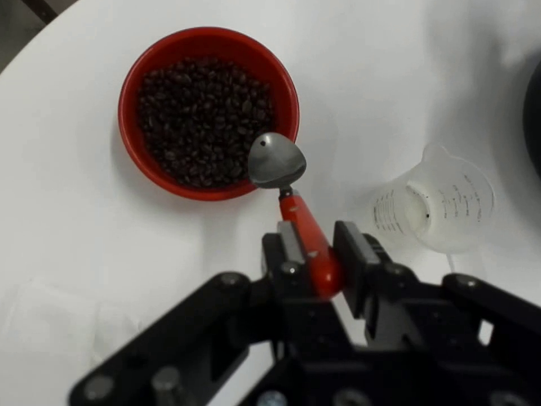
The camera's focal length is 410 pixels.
The camera is separated from the point at 189,49 by 0.39 m.
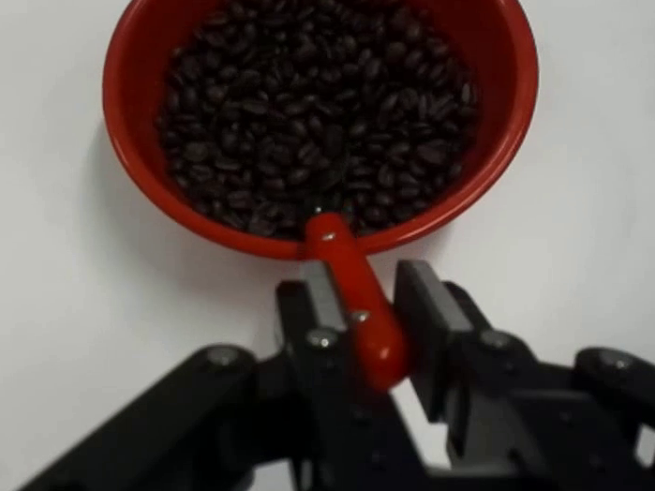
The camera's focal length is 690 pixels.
The camera is separated from the point at 496,21 by 0.27 m.
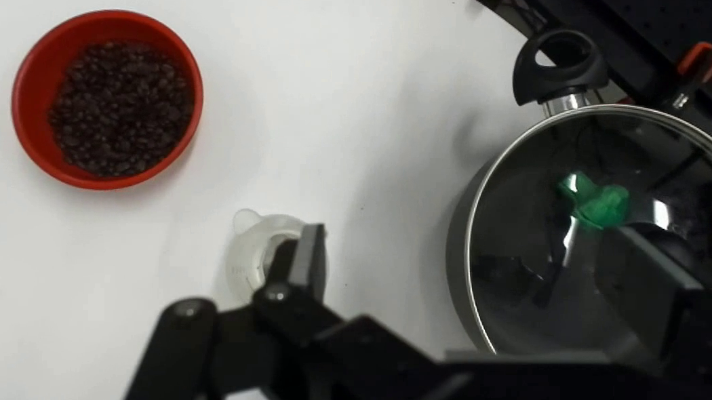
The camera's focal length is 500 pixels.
The camera is separated from the point at 584,116 by 0.41 m.
